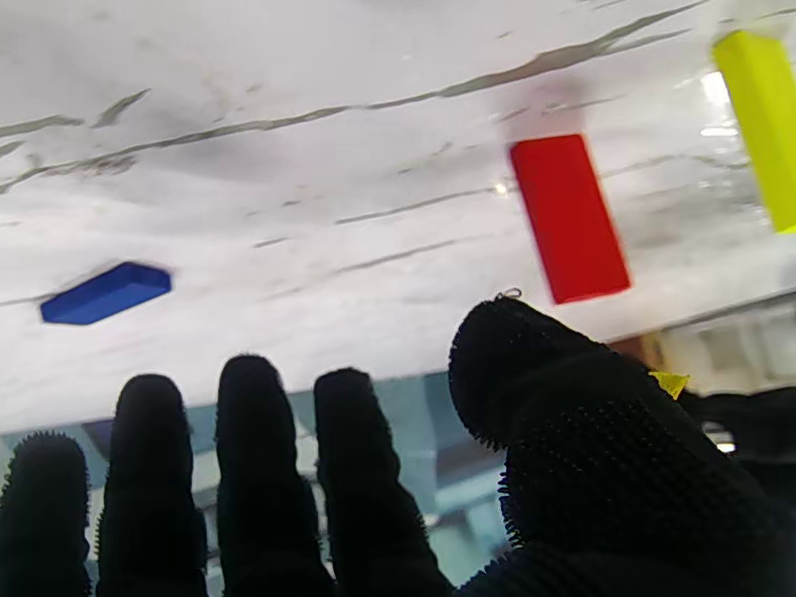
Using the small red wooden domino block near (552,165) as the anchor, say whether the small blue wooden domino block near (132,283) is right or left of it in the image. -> Left.
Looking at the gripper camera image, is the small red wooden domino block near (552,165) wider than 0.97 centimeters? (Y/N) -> Y.
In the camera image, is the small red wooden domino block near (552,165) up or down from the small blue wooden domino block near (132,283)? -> Up.
